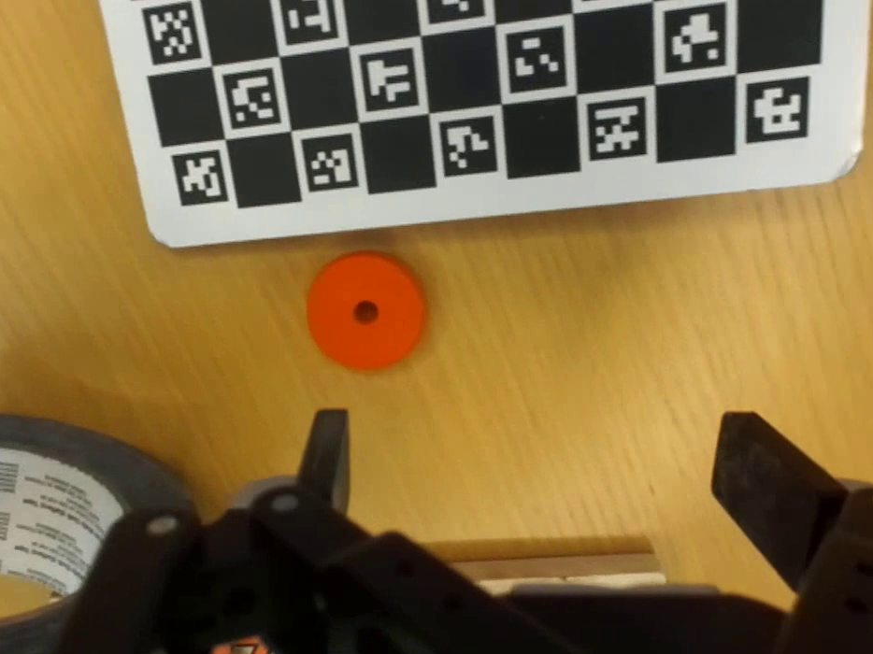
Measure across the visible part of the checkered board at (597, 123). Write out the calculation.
True size ~ 20.2 cm
Edge pixels: (126, 123), (862, 123)
Apparent size = 862 - 126 = 736 px
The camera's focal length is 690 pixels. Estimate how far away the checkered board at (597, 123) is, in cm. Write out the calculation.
Distance = focal length * true size / apparent size = 690 * 20.2 / 736 = 18.9 cm
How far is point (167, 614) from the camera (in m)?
0.093
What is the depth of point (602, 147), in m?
0.187
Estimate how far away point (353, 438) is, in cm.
23.3
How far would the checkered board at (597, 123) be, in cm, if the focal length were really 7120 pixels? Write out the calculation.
Distance = focal length * true size / apparent size = 7120 * 20.2 / 736 = 195.4 cm
